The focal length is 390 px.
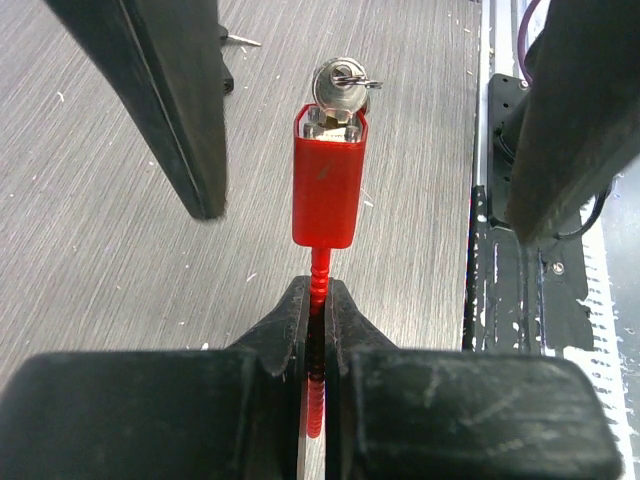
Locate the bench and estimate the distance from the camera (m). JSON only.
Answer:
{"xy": [90, 260], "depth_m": 0.297}

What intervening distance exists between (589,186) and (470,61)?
453 millimetres

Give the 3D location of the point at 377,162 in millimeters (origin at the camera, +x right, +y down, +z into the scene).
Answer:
(55, -76, 378)

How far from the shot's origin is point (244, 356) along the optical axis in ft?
0.132

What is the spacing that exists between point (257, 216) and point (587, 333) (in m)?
0.296

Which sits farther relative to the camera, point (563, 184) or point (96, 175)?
point (96, 175)

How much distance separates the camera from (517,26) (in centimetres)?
50.8

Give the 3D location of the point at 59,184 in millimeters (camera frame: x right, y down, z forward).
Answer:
(-215, -47, 320)

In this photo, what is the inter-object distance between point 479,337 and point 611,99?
0.921 feet

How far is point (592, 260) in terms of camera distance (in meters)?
0.363

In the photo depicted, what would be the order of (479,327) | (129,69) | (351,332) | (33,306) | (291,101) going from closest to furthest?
(129,69)
(351,332)
(33,306)
(479,327)
(291,101)

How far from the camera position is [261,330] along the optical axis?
93mm

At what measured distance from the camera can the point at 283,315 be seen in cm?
10.3

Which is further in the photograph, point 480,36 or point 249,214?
point 480,36

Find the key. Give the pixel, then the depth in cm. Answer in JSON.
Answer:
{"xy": [342, 78], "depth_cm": 9.8}

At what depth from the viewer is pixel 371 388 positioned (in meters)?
0.034

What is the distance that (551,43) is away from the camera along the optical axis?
87 mm

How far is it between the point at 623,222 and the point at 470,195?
160mm

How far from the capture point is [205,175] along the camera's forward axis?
0.084 m
